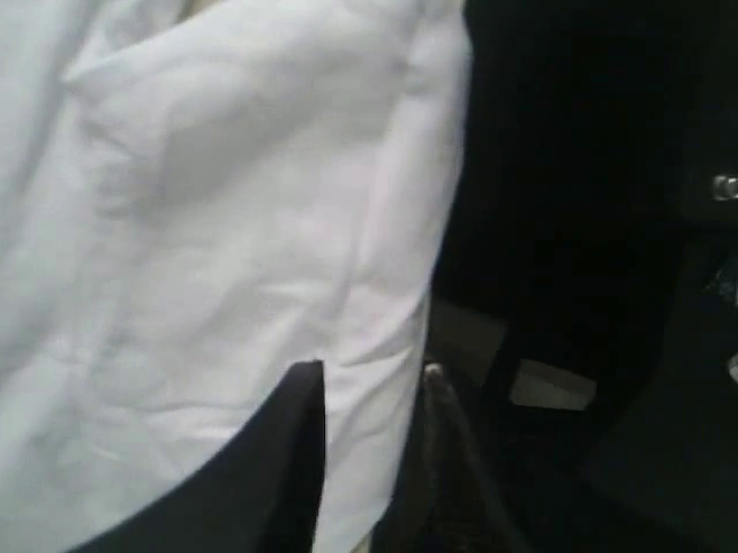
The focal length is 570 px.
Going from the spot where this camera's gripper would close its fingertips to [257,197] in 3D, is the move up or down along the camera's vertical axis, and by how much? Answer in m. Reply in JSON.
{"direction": "up", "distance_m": 0.049}

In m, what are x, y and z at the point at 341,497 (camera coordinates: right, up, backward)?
(-0.009, -0.090, -0.209)

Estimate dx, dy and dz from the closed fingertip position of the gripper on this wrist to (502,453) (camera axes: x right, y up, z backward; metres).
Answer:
(0.017, 0.004, 0.040)

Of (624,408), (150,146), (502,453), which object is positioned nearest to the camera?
(502,453)

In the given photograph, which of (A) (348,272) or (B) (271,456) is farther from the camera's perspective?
(A) (348,272)

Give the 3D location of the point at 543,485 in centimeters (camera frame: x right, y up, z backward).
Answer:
(2.2, -2.9, -7.2)

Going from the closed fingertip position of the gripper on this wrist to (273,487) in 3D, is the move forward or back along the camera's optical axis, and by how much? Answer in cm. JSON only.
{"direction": "back", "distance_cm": 4.7}

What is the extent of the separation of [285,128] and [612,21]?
116 mm

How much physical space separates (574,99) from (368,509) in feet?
0.551

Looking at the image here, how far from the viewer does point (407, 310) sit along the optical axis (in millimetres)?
196

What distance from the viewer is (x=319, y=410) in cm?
10.9

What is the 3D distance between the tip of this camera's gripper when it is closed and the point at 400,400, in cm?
9.0

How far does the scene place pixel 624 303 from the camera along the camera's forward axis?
11.75 inches

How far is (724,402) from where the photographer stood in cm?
28.1

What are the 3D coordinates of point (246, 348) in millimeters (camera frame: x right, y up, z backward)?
(-40, -32, -188)

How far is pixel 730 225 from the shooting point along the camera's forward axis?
18.5 centimetres

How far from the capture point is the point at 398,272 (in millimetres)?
192

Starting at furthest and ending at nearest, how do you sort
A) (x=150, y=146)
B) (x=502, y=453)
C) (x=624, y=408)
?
(x=624, y=408) > (x=150, y=146) > (x=502, y=453)

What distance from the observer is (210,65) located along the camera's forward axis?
16.0cm

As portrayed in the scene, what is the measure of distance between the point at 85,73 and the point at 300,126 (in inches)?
2.36

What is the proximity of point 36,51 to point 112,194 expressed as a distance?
0.143ft

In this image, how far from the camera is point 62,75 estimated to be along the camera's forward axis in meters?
0.163

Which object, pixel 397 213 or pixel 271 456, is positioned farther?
pixel 397 213

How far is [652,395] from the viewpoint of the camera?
28.8cm

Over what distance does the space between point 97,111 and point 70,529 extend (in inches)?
5.51

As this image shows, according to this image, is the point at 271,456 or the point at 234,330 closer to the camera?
the point at 271,456

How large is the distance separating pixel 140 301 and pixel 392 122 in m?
0.097
